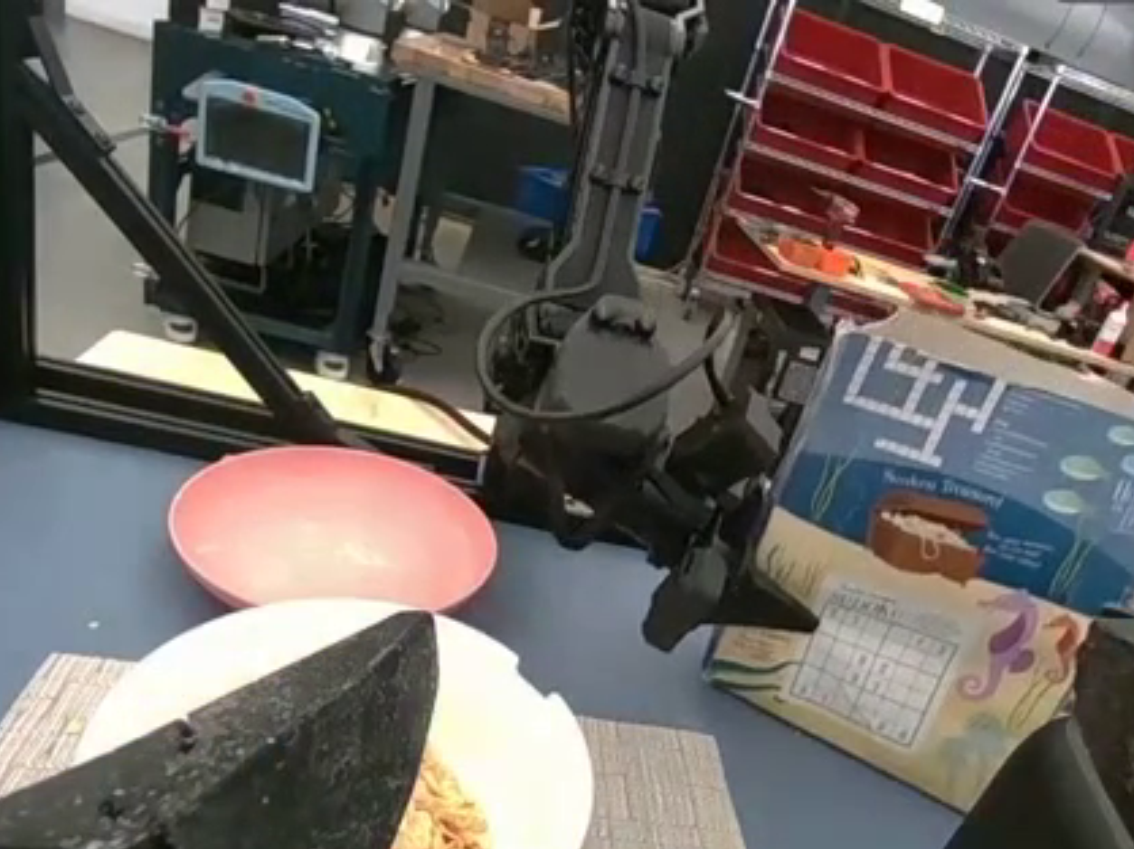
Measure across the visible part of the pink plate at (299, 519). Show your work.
True size ≈ 18.6 cm
Opposite edges: (169, 525), (492, 530)
Size in the image = sqrt((492 - 169)^2 + (530 - 525)^2) = 323 px
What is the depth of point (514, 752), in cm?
38.8
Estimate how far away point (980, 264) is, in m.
3.458
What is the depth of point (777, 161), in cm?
355.7
